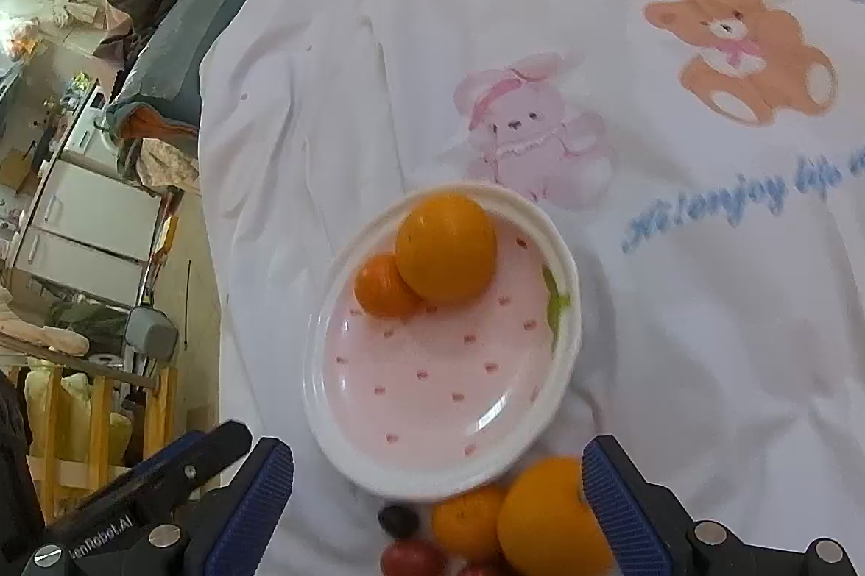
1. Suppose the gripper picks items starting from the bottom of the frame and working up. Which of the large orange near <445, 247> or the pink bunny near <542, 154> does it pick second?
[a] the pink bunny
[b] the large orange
a
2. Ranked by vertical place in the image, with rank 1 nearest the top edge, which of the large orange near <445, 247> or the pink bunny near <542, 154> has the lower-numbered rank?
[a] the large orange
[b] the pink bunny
b
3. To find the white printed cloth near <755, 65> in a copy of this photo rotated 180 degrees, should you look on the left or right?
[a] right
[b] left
b
